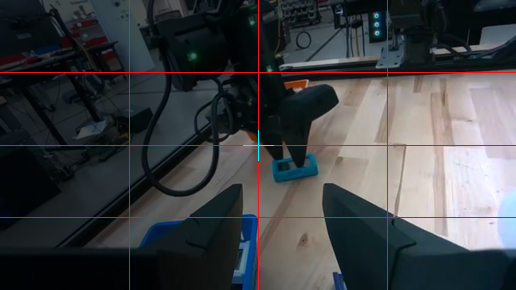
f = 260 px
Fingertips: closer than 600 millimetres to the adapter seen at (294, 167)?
Yes.
